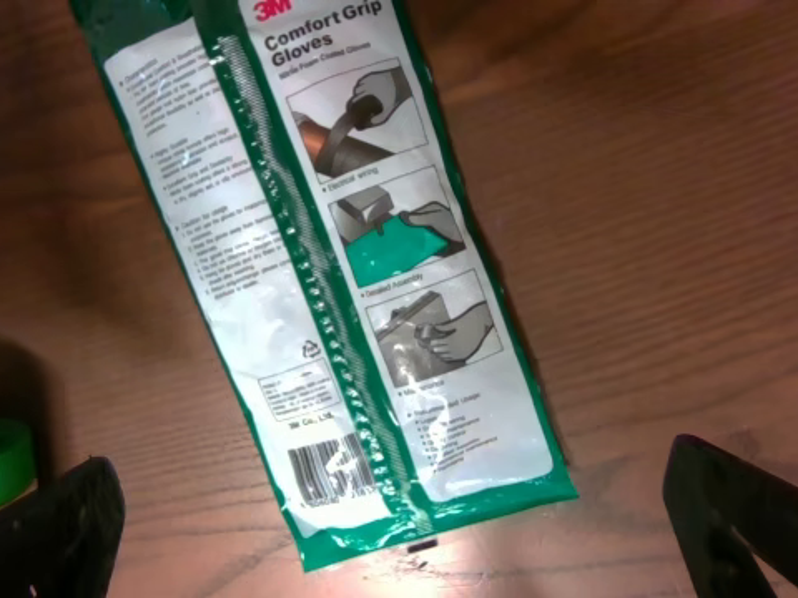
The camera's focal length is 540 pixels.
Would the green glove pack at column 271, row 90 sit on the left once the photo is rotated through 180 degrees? No
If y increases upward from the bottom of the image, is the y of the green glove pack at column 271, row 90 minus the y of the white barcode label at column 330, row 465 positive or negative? Positive
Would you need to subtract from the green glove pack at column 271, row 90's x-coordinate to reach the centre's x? No
